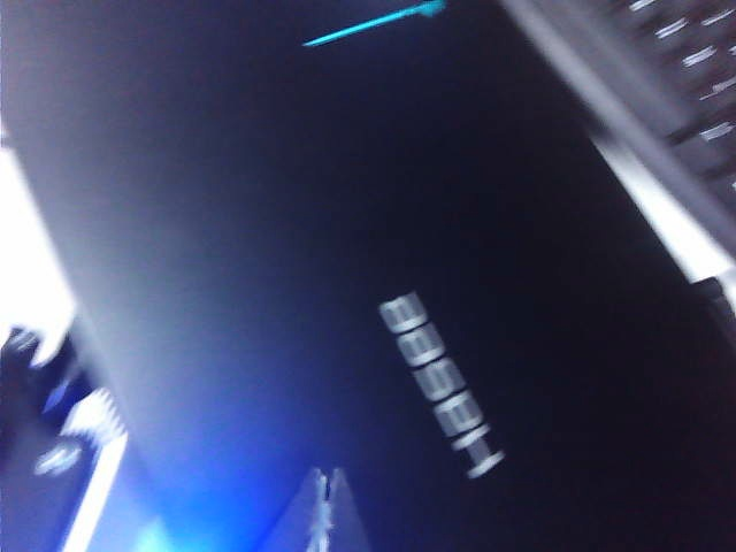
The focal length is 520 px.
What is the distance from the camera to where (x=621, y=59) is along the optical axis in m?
0.255

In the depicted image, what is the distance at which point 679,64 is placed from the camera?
9.84 inches

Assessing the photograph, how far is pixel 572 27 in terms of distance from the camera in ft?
0.860

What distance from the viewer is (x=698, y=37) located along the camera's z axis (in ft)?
0.819

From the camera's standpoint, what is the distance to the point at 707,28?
25.0 cm

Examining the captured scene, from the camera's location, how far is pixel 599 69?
0.257 metres

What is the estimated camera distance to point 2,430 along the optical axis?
0.173m

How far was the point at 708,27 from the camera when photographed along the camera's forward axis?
250mm

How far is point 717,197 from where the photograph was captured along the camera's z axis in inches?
9.56
